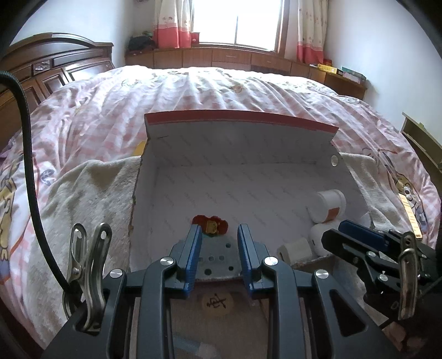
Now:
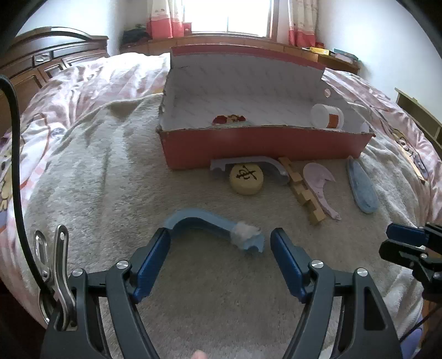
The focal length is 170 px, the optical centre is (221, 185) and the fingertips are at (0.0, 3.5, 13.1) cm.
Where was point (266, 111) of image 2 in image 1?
[257, 198]
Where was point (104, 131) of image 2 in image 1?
[84, 210]
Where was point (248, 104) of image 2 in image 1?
[238, 186]
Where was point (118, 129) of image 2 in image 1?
[98, 206]
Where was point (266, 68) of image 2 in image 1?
[264, 133]
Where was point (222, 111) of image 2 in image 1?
[206, 199]
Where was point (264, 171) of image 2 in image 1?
[235, 298]
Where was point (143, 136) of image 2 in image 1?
[122, 229]
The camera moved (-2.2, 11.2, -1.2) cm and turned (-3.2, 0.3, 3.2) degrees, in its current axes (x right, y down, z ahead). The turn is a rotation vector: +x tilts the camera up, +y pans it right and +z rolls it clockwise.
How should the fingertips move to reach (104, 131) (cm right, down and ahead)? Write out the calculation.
Same point in image 1: (84, 210)
Lens distortion: too large to triangulate
Estimated depth: about 19.2 cm
Right of the camera: about -16.8 cm
Down from the camera: about -7.8 cm
Offset = (right, down, depth) - fingertips = (-16.8, -7.8, 19.2) - (0.0, 3.5, 13.1) = (-16.8, -11.3, 6.1) cm
Between the fingers? no
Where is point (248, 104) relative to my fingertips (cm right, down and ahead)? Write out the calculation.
Same point in image 1: (238, 186)
Lens distortion: too large to triangulate
Estimated depth: about 24.3 cm
Right of the camera: about 4.3 cm
Down from the camera: about -12.7 cm
Offset = (right, down, depth) - fingertips = (4.3, -12.7, 24.3) - (0.0, 3.5, 13.1) = (4.3, -16.2, 11.2) cm
Between the fingers? no
